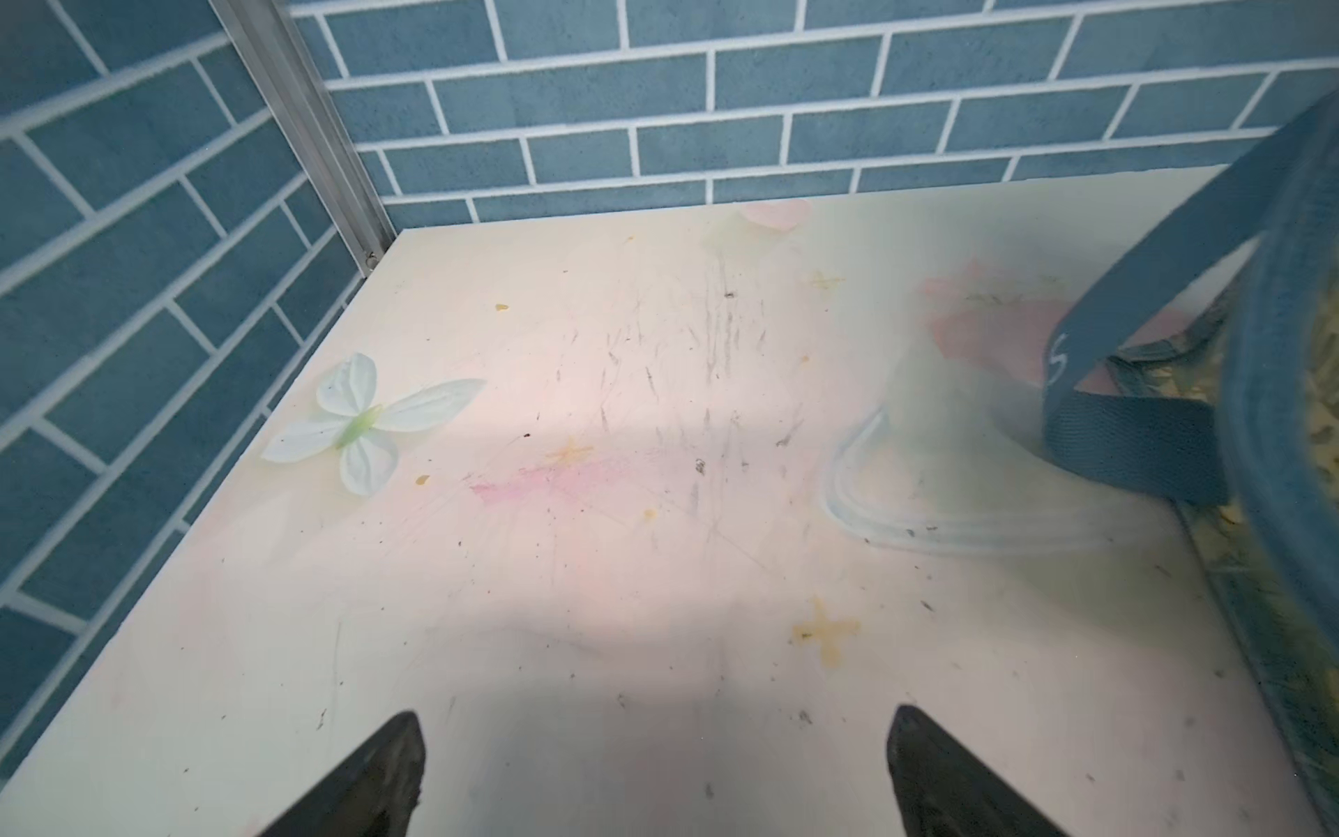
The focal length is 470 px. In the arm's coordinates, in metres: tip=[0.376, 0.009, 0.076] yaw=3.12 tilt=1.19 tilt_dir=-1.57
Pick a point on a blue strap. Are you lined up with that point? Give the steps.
Blue strap: at (1132, 443)
Spot straight below the gripper: (669, 772)
Gap right in the picture ≈ 0.205 m
Gap up in the picture ≈ 0.109 m
Picture right, in the arm's axes = (cos(yaw), sin(yaw)) = (cos(3.12), sin(3.12)) = (-1.000, 0.022)
Picture up, in the arm's axes = (-sin(yaw), cos(yaw)) = (-0.022, -1.000)
Move = gap right × picture right + gap up × picture up = 0.205 × (-1.000, 0.022) + 0.109 × (-0.022, -1.000) = (-0.207, -0.104) m
Target = tip + move = (0.376, 0.009) + (-0.207, -0.104) = (0.169, -0.095) m
Distance to move = √((-0.207)² + (-0.104)²) = 0.232 m
Lined up (within 0.02 m)? 0.232 ≥ 0.02, so no
